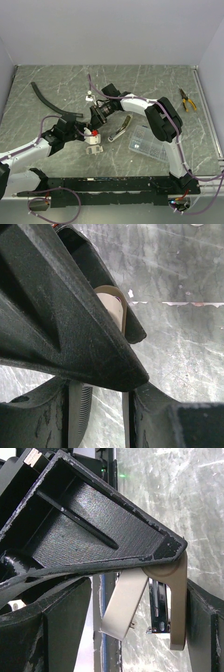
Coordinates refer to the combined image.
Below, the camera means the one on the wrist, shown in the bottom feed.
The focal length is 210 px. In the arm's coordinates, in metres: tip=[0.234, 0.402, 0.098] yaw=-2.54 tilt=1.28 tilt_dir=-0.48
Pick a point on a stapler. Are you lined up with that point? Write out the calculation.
Stapler: pixel (178, 605)
Spot straight below the gripper: (134, 581)
Gap right in the image ~ 0.043 m
Gap up in the image ~ -0.013 m
Image right, in the arm's axes = (cos(yaw), sin(yaw)) = (cos(-2.54), sin(-2.54)) = (-0.824, -0.566)
Image up, in the arm's axes = (-sin(yaw), cos(yaw)) = (0.566, -0.824)
Move = gap right * image right + gap up * image up = 0.043 * (-0.824, -0.566) + (-0.013) * (0.566, -0.824) = (-0.043, -0.014) m
New position = tip + move = (0.234, 0.402) + (-0.043, -0.014) = (0.191, 0.388) m
Distance to move = sqrt((-0.043)**2 + (-0.014)**2) = 0.045 m
Lined up (within 0.02 m)? 0.045 >= 0.02, so no
